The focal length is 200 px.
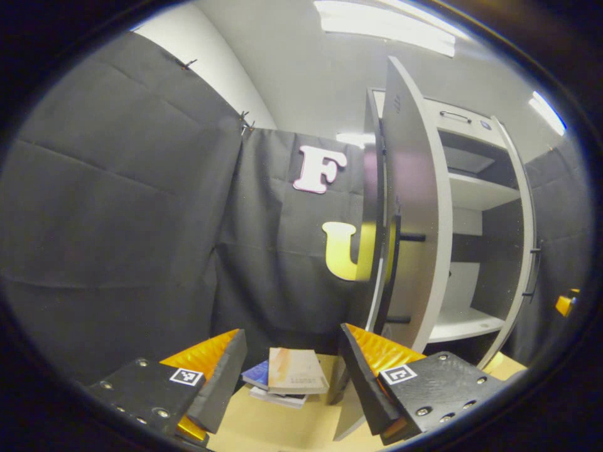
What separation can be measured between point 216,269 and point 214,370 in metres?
0.808

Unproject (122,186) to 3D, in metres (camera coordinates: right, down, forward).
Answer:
(-0.530, -0.140, 0.412)

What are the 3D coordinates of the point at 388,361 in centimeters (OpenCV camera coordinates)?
(5.0, 8.4, 7.9)

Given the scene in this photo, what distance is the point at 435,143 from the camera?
166 mm

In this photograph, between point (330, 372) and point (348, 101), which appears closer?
point (330, 372)

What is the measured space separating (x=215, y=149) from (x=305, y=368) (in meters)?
1.075

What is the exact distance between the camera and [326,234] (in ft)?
2.716

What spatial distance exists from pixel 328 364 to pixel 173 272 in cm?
78.4

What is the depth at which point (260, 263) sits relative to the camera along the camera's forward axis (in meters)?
0.806

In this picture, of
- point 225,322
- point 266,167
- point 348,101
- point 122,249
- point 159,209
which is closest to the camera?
point 122,249

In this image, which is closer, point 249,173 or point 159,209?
point 159,209

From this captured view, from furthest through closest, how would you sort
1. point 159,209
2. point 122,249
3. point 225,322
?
point 225,322
point 159,209
point 122,249

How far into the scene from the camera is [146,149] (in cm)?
47.0

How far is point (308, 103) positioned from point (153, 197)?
2.190m

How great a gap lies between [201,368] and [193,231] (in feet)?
2.430

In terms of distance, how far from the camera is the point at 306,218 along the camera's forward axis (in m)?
0.852

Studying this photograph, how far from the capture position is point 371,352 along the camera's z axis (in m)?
0.093

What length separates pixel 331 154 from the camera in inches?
37.66

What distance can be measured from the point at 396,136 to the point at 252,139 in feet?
2.896

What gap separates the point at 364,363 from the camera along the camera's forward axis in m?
0.081

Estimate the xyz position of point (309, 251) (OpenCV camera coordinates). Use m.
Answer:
(0.033, 0.118, 0.811)

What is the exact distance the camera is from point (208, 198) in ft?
2.554

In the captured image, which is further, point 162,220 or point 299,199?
point 299,199
